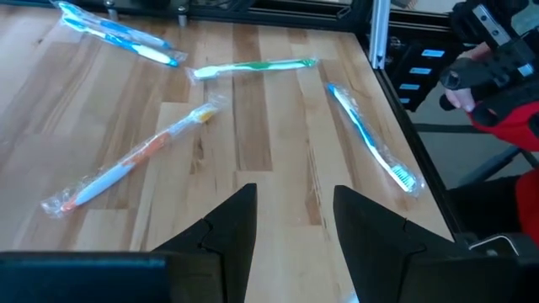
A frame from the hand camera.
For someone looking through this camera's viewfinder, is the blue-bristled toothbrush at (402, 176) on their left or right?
Right

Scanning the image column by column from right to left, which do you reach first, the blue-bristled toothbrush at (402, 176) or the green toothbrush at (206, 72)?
The blue-bristled toothbrush

